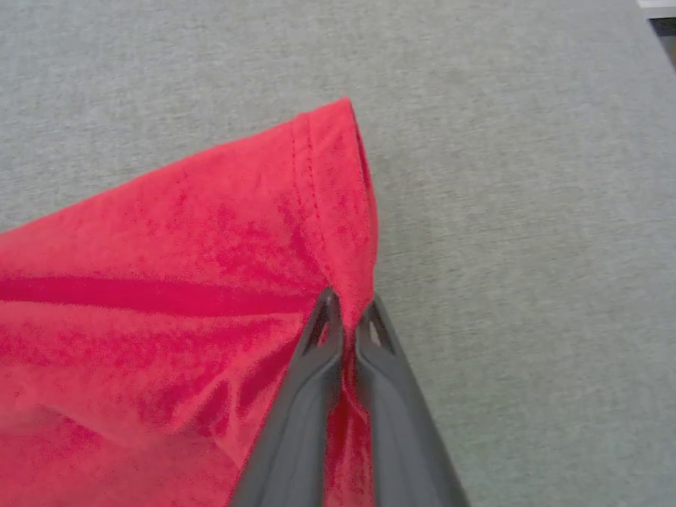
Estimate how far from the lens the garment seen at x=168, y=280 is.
0.123 meters
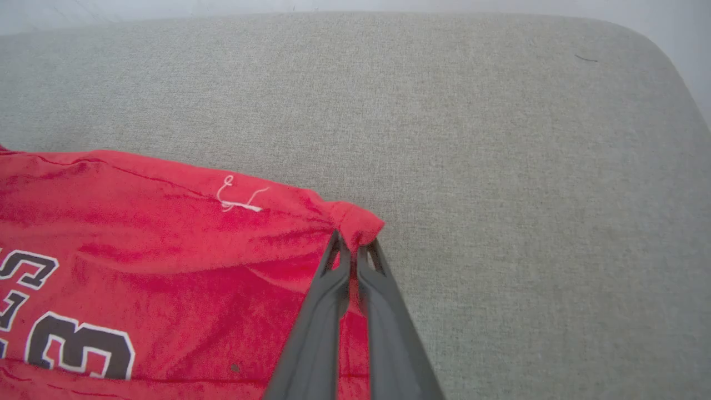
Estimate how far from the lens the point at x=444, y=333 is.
0.157 meters
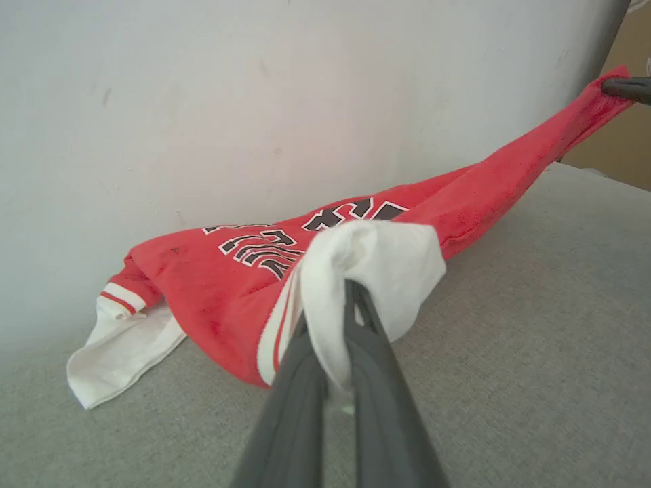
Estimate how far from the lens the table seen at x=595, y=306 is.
0.227 meters
